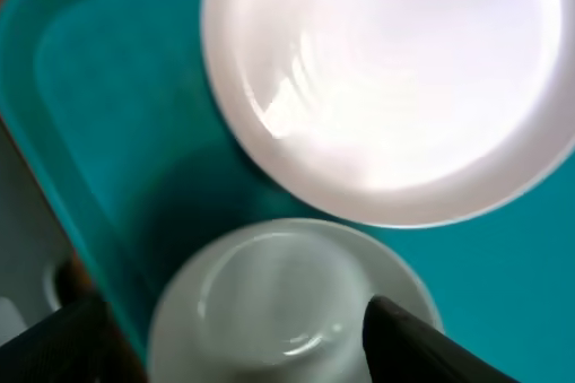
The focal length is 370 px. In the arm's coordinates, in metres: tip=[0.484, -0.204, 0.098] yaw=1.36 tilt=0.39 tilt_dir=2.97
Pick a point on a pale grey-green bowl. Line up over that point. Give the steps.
Pale grey-green bowl: pixel (287, 304)
Going straight down, the gripper lands at: (238, 234)
Error right in the picture ~ 0.027 m
Error up in the picture ~ -0.038 m
Picture right, in the arm's axes = (cos(yaw), sin(yaw)) = (cos(1.36), sin(1.36)) = (0.209, 0.978)
Picture up, in the arm's axes = (-sin(yaw), cos(yaw)) = (-0.978, 0.209)
Move = error right * picture right + error up * picture up = 0.027 * (0.209, 0.978) + (-0.038) * (-0.978, 0.209) = (0.043, 0.018) m
New position = tip + move = (0.484, -0.204) + (0.043, 0.018) = (0.527, -0.186) m
Length of the move = sqrt(0.043**2 + 0.018**2) = 0.047 m
Lined up already (within 0.02 m)? 0.047 >= 0.02, so no
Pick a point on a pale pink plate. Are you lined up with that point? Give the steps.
Pale pink plate: pixel (384, 89)
Going straight down, the gripper lands at: (238, 234)
Error right in the picture ~ 0.072 m
Error up in the picture ~ 0.075 m
Picture right, in the arm's axes = (cos(yaw), sin(yaw)) = (cos(1.36), sin(1.36)) = (0.209, 0.978)
Picture up, in the arm's axes = (-sin(yaw), cos(yaw)) = (-0.978, 0.209)
Move = error right * picture right + error up * picture up = 0.072 * (0.209, 0.978) + 0.075 * (-0.978, 0.209) = (-0.058, 0.086) m
New position = tip + move = (0.484, -0.204) + (-0.058, 0.086) = (0.426, -0.118) m
Length of the move = sqrt((-0.058)**2 + 0.086**2) = 0.104 m
Lined up (within 0.02 m)? 0.104 >= 0.02, so no
